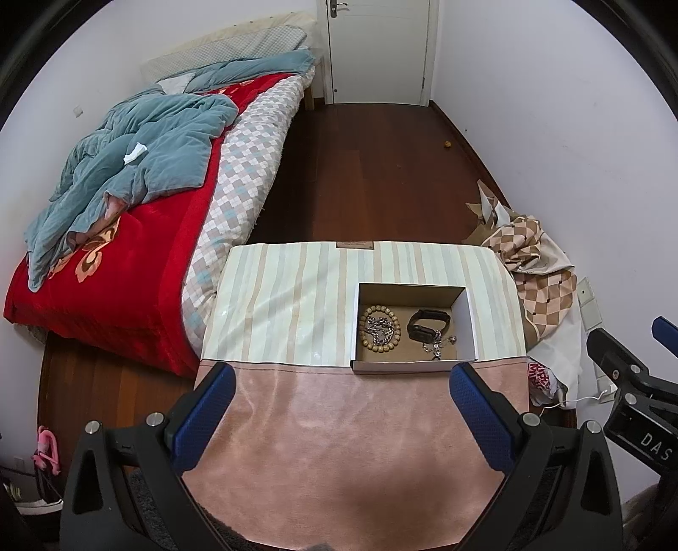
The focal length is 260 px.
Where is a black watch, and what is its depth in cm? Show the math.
Pixel: (420, 333)
Edges: (422, 343), (433, 309)
Size in pixels = sqrt((433 - 422)^2 + (343 - 309)^2) = 36 px
Real size ≈ 5.7 cm
Distance from the camera = focal length * real size / size in pixels = 260 * 5.7 / 36 = 41.2 cm
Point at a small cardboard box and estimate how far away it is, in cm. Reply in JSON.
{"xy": [422, 299], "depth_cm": 40.6}
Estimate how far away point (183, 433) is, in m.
0.062
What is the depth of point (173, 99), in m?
0.647
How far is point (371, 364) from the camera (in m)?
0.333
